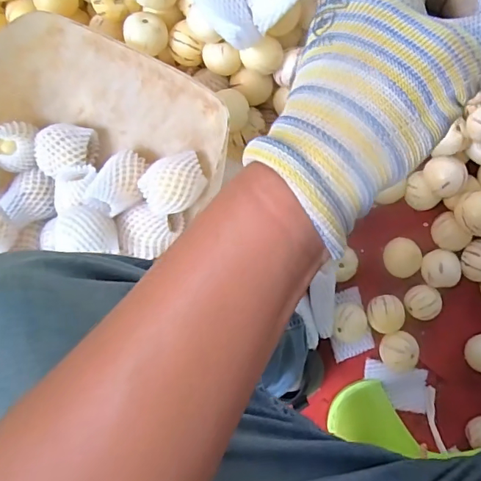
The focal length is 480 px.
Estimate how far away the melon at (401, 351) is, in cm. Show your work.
Opposite edges: (378, 351), (419, 351)
Actual size ≈ 5.4 cm
Size in the image = 419 − 378 = 41 px
Distance = focal length × actual size / size in the image = 480 × 5.4 / 41 = 63.2 cm
